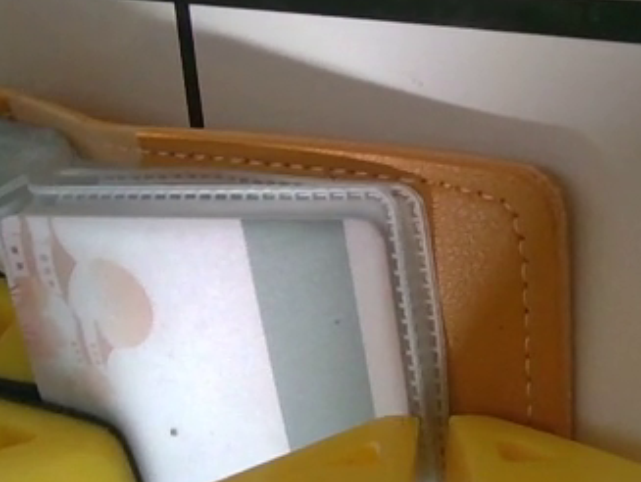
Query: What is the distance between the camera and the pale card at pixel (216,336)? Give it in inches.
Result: Approx. 4.0 inches.
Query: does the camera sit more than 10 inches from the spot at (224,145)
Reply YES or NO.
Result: NO.
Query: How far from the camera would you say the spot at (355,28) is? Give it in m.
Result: Approx. 0.086 metres.
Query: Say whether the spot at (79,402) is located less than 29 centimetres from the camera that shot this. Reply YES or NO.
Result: YES.
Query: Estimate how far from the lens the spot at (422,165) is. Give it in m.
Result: Approx. 0.083 metres.
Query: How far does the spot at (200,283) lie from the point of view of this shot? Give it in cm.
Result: Approx. 10.0 centimetres.
